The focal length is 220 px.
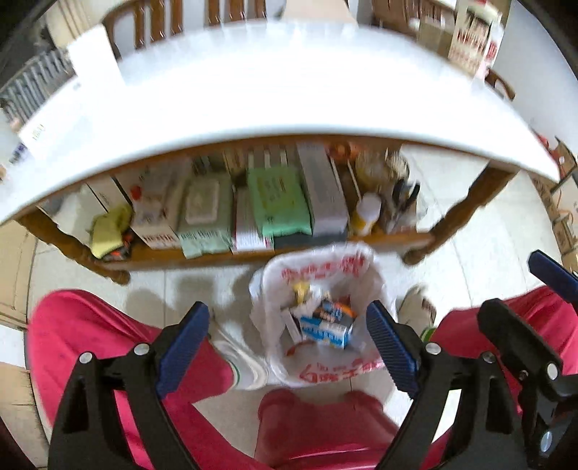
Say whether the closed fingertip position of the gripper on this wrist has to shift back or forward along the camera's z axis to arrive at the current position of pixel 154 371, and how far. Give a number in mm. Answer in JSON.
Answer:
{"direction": "back", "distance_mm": 72}

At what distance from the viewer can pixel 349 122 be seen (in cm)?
11.2

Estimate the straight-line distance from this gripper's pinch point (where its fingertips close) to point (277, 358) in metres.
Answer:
0.237

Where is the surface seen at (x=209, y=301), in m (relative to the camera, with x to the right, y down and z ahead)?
(-0.211, 0.158, 0.563)

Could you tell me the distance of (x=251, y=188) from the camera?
16.95 inches

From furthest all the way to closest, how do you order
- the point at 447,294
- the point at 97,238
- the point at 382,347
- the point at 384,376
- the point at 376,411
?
1. the point at 447,294
2. the point at 384,376
3. the point at 97,238
4. the point at 376,411
5. the point at 382,347

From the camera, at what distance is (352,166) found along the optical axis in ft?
1.769

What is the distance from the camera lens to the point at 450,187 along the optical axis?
2.448 ft

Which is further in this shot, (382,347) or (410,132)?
(410,132)

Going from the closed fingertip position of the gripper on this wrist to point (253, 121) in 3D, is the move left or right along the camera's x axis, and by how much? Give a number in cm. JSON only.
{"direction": "left", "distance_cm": 1.9}

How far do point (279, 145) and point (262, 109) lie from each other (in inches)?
1.00

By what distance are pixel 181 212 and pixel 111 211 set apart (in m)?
0.205

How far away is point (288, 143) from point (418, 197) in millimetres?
404

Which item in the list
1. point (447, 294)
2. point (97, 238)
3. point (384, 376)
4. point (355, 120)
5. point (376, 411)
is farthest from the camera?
point (447, 294)

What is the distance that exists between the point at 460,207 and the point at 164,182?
0.610m

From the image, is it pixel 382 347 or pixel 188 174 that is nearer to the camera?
pixel 382 347

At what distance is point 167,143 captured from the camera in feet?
0.354

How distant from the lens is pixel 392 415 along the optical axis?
41.7cm

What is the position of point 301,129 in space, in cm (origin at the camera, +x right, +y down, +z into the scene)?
(0.8, -6.3, 11.3)

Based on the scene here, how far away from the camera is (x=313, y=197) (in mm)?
413

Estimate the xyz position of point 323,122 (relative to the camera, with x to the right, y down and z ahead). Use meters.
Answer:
(0.021, -0.068, 0.111)

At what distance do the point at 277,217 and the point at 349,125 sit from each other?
0.299m

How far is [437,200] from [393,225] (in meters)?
0.467

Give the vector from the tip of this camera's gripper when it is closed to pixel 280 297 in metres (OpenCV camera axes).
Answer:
(-0.014, 0.079, 0.323)

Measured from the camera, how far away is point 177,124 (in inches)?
4.38

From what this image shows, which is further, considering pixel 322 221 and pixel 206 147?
pixel 322 221

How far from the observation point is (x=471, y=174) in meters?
0.800
